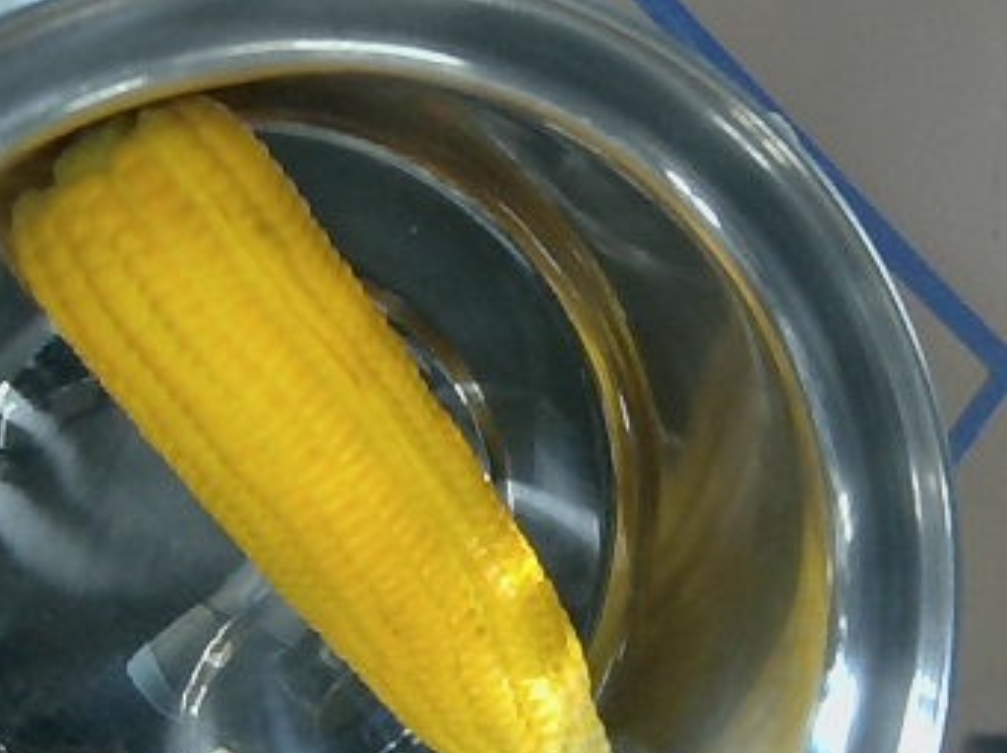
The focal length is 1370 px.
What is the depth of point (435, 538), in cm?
26.5
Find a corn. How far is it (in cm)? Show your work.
Position in the image: (169, 249)
Endpoints: (244, 550), (440, 408)
Apparent size = sqrt((440 - 244)^2 + (550 - 408)^2) = 242 px
Actual size: about 4.7 cm
Depth = focal length * actual size / apparent size = 1370 * 4.7 / 242 = 26.6 cm
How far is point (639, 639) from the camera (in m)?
0.313
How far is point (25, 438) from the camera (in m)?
0.291
